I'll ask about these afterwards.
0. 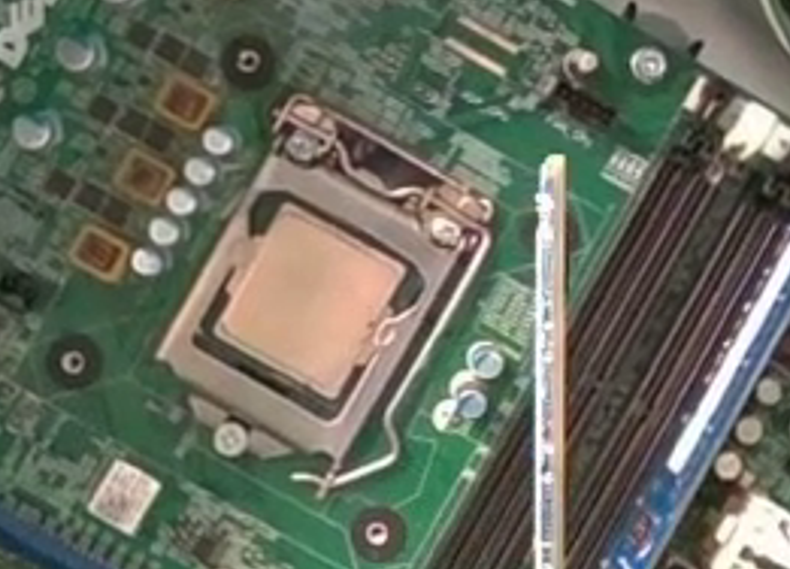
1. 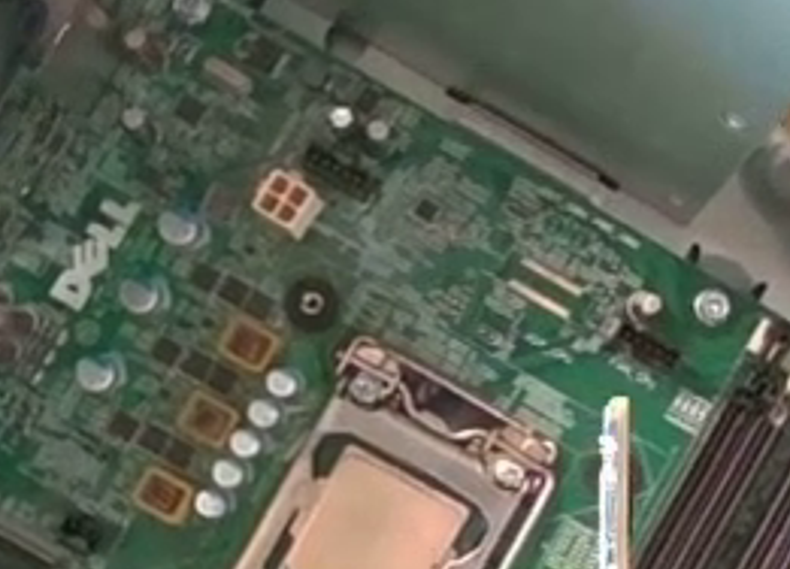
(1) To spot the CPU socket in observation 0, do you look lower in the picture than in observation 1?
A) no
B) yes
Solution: A) no
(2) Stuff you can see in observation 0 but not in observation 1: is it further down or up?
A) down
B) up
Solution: A) down
